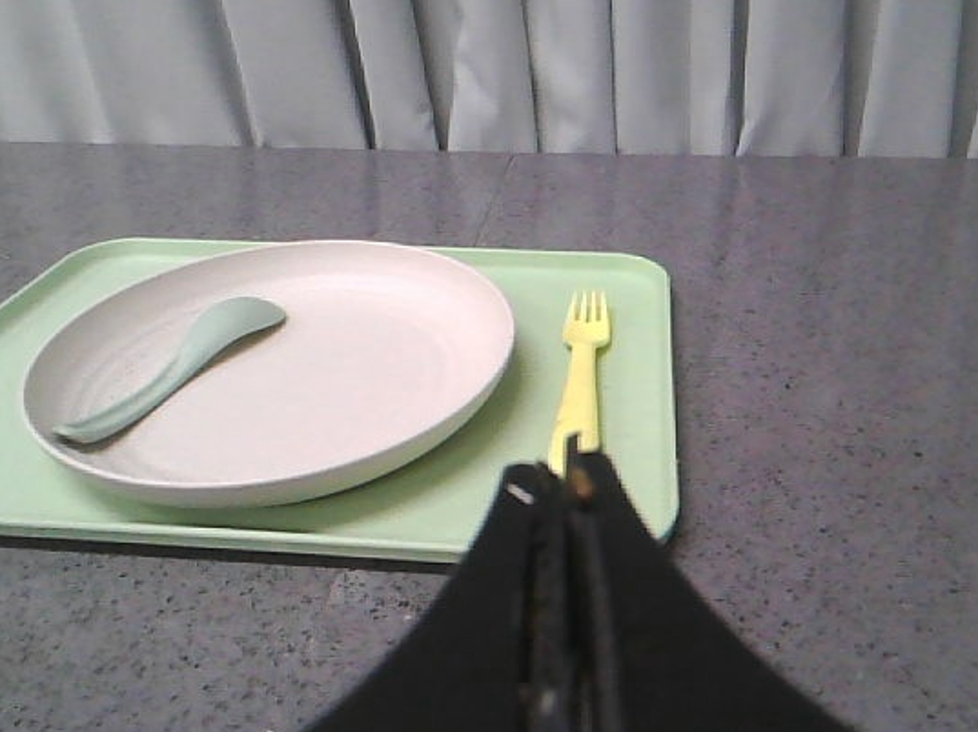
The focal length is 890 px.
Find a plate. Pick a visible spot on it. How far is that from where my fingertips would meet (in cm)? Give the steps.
Where the fingertips would meet: at (565, 529), depth ≈ 11.7 cm
Plate: at (392, 345), depth ≈ 48.3 cm
Ahead = object depth - fingertip depth = 48.3 - 11.7 = 36.6 cm
Right of the fingertips ≈ -8.4 cm
Down from the fingertips ≈ 0.1 cm
Total distance = √(ahead² + right² + down²) = √(36.6² + (-8.4)² + 0.1²) = 37.6 cm
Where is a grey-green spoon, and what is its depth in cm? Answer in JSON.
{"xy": [230, 321], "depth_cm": 48.1}
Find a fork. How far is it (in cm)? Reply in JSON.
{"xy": [587, 332], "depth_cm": 48.8}
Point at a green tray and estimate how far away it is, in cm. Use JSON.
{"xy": [421, 514], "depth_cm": 36.8}
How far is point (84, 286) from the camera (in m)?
0.560
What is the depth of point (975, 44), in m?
0.716
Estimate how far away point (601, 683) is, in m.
0.067
